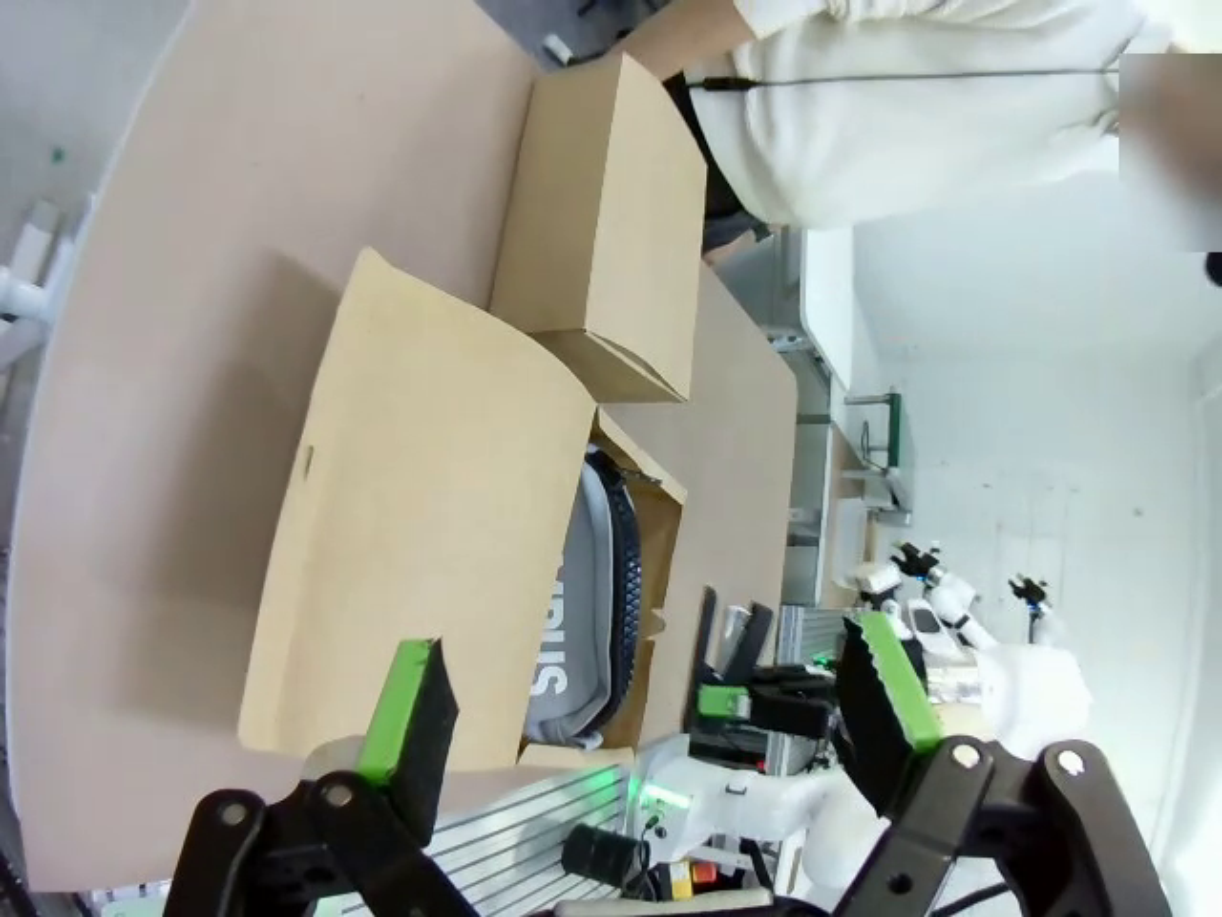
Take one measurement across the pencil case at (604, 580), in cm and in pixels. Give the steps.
Physical size ≈ 18.9 cm
Edges: (568, 744), (626, 487)
Apparent size = sqrt((626 - 568)^2 + (744 - 487)^2) = 263 px
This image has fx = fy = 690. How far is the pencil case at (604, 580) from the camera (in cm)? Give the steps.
Depth = focal length * physical size / apparent size = 690 * 18.9 / 263 = 49.6 cm
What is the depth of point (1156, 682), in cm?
243.3
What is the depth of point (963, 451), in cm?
329.1
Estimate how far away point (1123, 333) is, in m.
2.736
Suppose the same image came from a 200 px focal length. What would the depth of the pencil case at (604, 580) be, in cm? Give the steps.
Depth = focal length * physical size / apparent size = 200 * 18.9 / 263 = 14.4 cm
